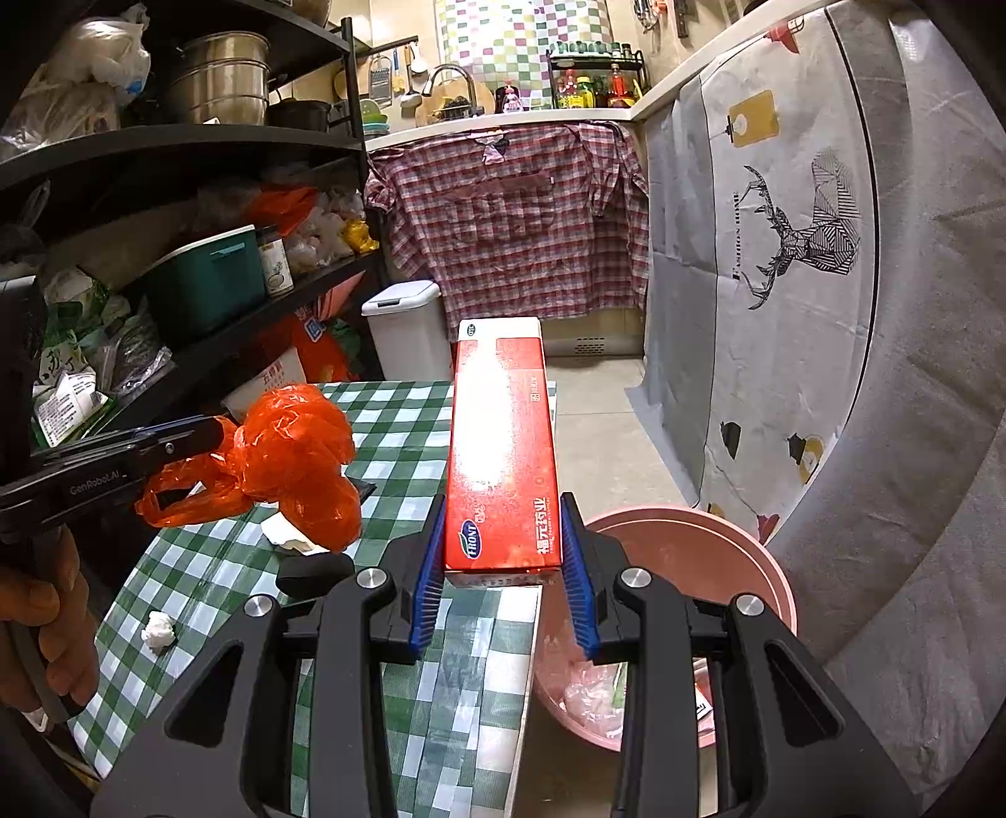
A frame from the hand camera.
Would someone who claims the pink bucket @ (742, 554) lies left of the image centre be mistaken?
[1] yes
[2] no
1

Suppose the planner mirrors the frame horizontally. Which side, right or left, holds the pink bucket @ (742, 554)?
[1] left
[2] right
1

